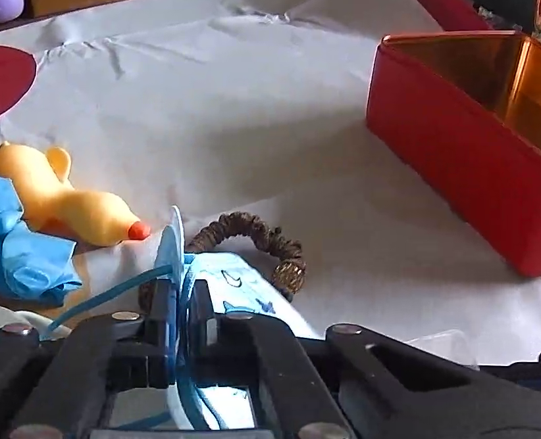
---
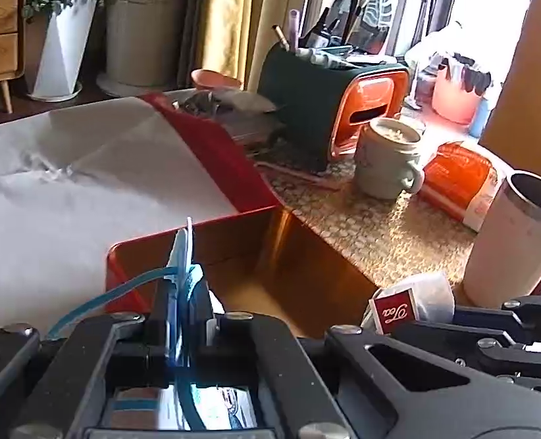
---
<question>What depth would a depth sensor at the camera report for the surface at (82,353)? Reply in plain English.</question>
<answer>I'd estimate 7.7cm.</answer>
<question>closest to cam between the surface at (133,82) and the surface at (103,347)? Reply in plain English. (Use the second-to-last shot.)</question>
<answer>The surface at (103,347) is in front.</answer>
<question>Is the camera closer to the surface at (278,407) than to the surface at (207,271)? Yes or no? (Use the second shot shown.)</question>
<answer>yes</answer>
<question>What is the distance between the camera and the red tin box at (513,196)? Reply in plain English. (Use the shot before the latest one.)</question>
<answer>The red tin box at (513,196) sits about 23.5cm away.</answer>
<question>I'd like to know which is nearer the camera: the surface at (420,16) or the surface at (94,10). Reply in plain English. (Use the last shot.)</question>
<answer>Closer: the surface at (94,10)</answer>
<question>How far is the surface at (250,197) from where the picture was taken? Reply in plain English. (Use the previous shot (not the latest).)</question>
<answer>The surface at (250,197) sits about 27.5cm away.</answer>
